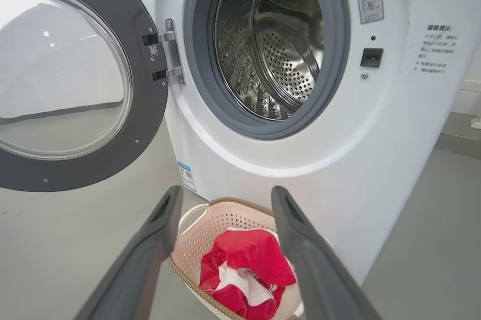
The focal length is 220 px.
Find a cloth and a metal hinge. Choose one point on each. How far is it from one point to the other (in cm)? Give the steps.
Cloth: pixel (247, 275), depth ≈ 42.2 cm
Metal hinge: pixel (168, 37), depth ≈ 50.0 cm
Gap in the image plane ≈ 52.4 cm
Depth gap = 50.0 - 42.2 = 7.8 cm
Total distance = sqrt(gap in the image plane^2 + depth gap^2) = sqrt(52.4^2 + 7.8^2) = 53.0 cm
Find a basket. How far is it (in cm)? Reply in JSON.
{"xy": [229, 212], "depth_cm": 58.3}
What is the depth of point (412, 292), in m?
0.46
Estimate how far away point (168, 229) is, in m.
0.08
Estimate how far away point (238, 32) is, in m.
0.67
